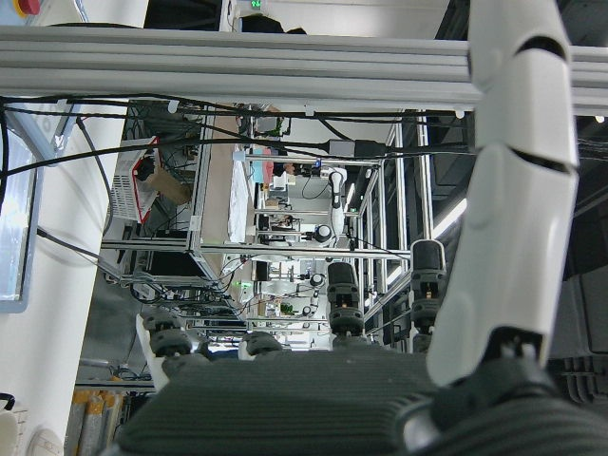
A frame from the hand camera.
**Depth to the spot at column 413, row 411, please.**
76 millimeters.

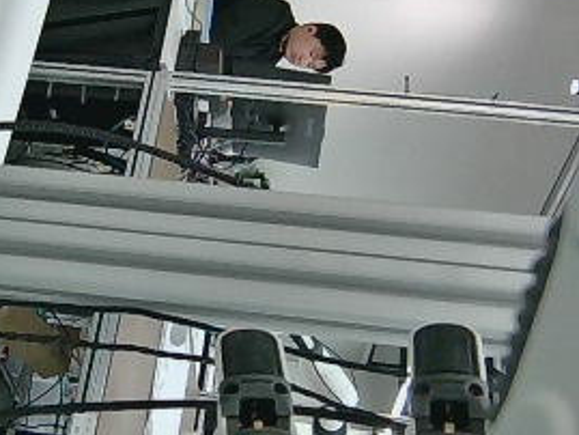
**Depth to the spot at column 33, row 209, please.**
508 millimeters.

